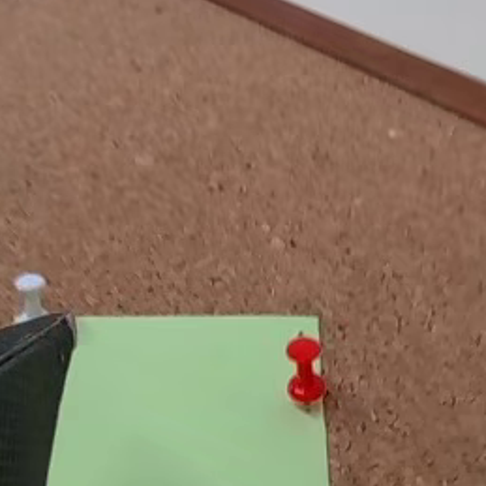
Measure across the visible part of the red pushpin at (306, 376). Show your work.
Physical span ≈ 1.5 cm
Endpoints: (306, 336), (306, 406)
Apparent span = 406 - 336 = 70 px
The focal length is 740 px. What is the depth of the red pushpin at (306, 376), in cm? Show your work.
Distance = focal length · physical span / apparent span = 740 · 1.5 / 70 = 15.9 cm
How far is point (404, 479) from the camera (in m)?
0.141
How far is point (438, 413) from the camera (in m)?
0.151
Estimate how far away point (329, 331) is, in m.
0.168
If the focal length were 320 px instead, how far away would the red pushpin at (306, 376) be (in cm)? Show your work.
Distance = focal length · physical span / apparent span = 320 · 1.5 / 70 = 6.9 cm
